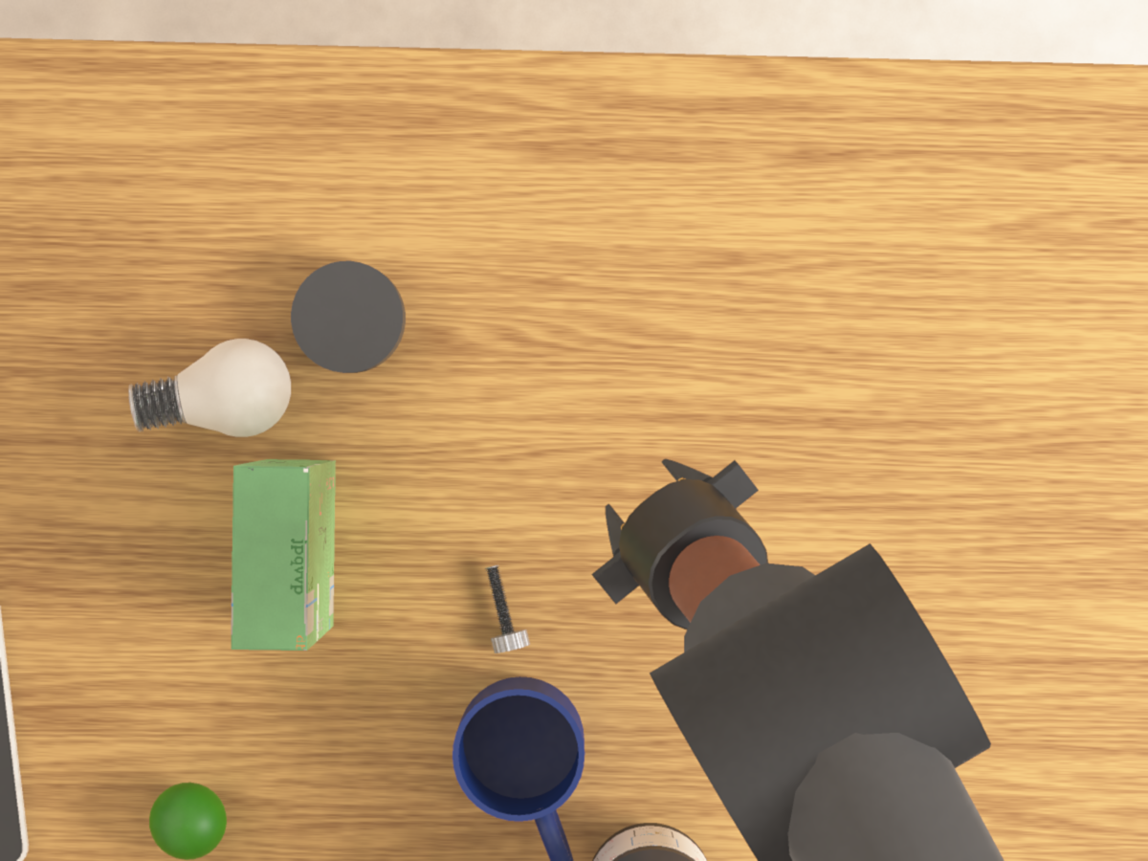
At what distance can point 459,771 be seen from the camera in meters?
1.661

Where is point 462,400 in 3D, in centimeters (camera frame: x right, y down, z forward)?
(-5.8, -1.6, 173.5)

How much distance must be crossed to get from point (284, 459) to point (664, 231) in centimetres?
23.1

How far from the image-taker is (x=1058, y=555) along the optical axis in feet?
5.693

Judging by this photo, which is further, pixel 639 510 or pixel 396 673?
pixel 396 673

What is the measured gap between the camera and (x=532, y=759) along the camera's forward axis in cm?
173.2

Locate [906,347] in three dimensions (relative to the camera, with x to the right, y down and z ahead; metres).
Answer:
(0.174, -0.043, 1.734)

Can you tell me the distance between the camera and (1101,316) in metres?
1.734

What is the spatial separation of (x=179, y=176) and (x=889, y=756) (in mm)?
574

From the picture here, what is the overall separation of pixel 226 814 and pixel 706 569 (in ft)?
1.157

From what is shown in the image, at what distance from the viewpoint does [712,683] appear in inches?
53.88

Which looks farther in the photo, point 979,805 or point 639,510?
point 979,805

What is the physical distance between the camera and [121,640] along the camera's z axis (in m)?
1.736

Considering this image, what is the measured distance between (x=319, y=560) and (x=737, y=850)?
0.283 metres

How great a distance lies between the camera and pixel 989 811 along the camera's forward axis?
5.697ft

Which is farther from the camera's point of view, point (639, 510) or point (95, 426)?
point (95, 426)

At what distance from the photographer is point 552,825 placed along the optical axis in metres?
1.670
